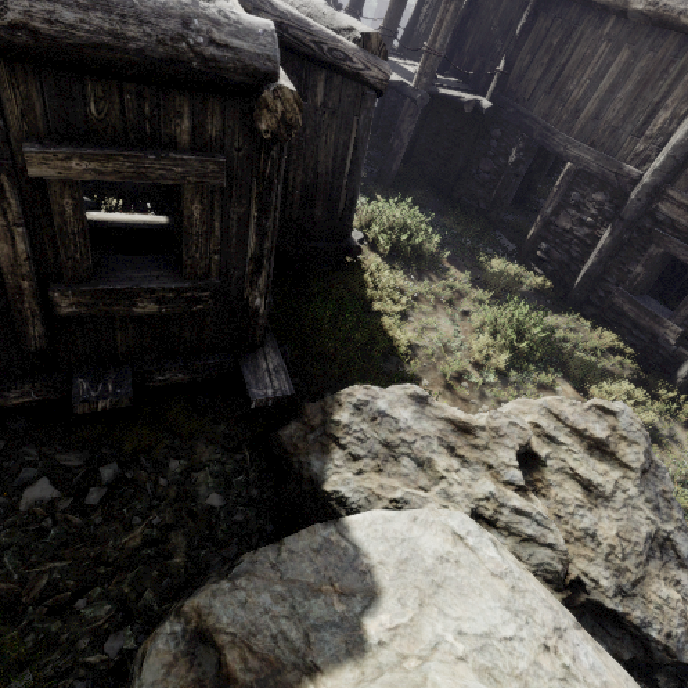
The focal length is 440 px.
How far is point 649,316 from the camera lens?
305 inches

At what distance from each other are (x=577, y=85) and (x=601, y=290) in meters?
4.23

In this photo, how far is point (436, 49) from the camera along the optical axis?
30.5 feet

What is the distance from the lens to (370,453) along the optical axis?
4.03 metres

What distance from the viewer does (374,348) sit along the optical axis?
21.2 feet

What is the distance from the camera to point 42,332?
12.2ft

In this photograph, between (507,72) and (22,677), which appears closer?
(22,677)

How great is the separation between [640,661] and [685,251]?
635 centimetres

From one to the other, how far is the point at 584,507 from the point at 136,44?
4.92 m

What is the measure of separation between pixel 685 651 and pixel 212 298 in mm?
4922

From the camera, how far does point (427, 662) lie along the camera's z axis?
249 centimetres

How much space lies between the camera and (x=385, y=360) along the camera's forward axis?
6327mm

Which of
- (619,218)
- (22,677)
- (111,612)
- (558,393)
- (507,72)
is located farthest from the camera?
(507,72)

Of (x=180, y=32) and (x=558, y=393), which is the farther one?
(x=558, y=393)

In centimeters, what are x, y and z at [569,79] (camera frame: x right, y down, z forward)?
(467, -548, 894)

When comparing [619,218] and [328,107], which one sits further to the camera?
[619,218]

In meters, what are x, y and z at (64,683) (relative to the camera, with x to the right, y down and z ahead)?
(-1.85, 2.24, 3.03)

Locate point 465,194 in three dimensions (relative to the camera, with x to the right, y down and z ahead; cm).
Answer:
(325, -399, 1163)

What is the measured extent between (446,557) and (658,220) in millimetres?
7481

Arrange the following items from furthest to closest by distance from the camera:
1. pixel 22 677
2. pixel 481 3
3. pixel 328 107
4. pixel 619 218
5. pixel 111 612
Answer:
1. pixel 481 3
2. pixel 619 218
3. pixel 328 107
4. pixel 111 612
5. pixel 22 677

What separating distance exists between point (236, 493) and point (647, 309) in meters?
7.59

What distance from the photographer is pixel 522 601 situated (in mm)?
3006

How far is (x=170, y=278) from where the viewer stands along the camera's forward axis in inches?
158
